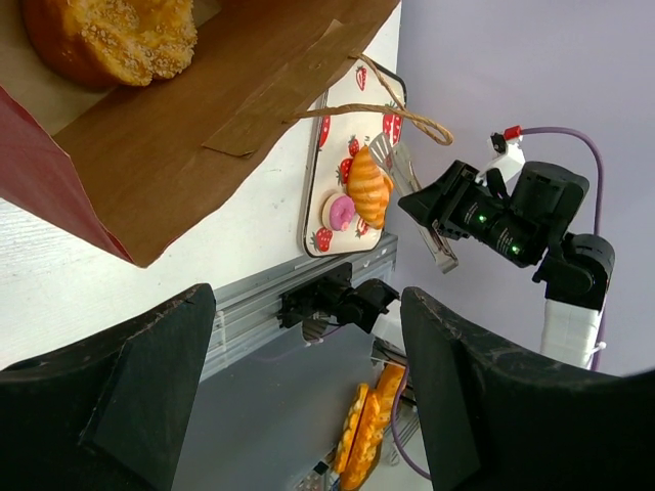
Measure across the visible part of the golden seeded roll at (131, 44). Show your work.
Actual size: about 13.0 cm
Edge pixels: (32, 44), (194, 44)
Apparent size = 194 - 32 = 162 px
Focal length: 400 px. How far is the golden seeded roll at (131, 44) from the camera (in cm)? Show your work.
Distance from the camera = focal length * actual size / apparent size = 400 * 13.0 / 162 = 32.1 cm
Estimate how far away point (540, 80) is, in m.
0.70
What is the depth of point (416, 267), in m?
0.97
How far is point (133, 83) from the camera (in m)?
0.34
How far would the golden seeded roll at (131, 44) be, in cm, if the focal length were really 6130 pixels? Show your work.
Distance from the camera = focal length * actual size / apparent size = 6130 * 13.0 / 162 = 491.9 cm
